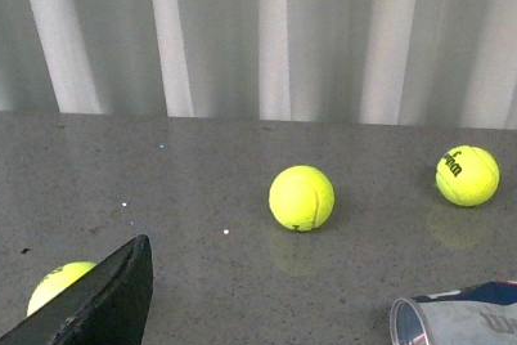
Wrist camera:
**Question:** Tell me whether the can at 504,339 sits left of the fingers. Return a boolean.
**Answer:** False

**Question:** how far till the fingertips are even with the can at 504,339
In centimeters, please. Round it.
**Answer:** 14

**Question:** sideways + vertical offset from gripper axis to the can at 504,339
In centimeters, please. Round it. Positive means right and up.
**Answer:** (11, -19)

